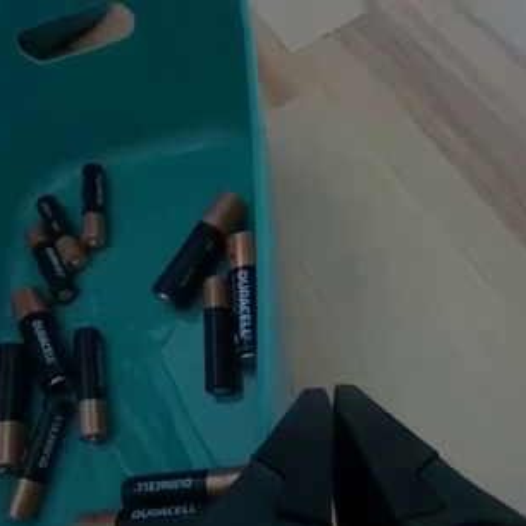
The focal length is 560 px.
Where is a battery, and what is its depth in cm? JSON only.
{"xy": [191, 265], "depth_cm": 20.7}
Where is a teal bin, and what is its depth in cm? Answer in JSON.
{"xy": [145, 105], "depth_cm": 23.2}
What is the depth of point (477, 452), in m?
0.167
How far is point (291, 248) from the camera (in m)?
0.217
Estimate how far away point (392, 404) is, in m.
0.180
